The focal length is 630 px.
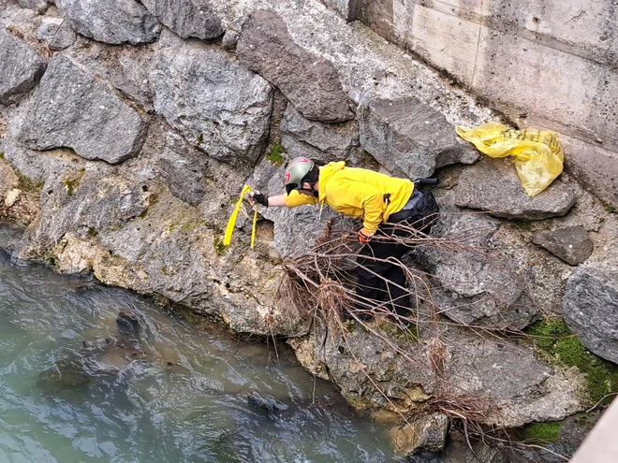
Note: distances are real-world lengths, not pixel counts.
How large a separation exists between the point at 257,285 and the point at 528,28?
3255 mm

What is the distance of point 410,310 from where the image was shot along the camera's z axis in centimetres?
548

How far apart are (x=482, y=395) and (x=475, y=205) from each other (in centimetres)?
158

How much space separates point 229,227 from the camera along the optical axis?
18.3 feet

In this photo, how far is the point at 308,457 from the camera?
514cm

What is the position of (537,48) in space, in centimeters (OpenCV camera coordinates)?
(184, -148, 505)

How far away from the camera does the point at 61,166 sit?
22.9 feet

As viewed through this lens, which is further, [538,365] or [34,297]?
[34,297]

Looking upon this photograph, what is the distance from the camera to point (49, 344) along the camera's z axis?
5.85m

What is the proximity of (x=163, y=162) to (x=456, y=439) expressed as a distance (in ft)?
13.0

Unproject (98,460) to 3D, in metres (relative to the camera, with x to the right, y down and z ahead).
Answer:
(-1.67, 1.82, 4.98)

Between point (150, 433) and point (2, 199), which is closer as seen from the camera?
point (150, 433)

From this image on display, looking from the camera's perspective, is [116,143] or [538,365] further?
[116,143]

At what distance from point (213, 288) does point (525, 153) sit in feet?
10.1

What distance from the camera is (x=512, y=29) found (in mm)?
5113

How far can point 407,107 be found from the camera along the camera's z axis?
18.3 ft

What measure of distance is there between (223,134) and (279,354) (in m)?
2.23

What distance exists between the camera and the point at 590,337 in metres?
4.99

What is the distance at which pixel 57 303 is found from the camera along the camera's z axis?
627 centimetres

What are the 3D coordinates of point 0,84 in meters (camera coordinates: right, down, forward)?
(-3.57, -1.70, 7.24)

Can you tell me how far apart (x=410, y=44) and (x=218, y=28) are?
6.14 ft
